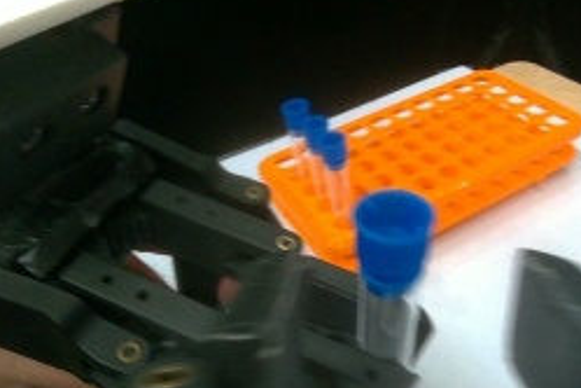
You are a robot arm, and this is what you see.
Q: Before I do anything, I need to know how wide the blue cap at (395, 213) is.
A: 1.4 cm
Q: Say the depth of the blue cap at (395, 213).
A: 10.2 cm
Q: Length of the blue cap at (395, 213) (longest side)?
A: 2.2 cm
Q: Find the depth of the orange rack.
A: 40.3 cm
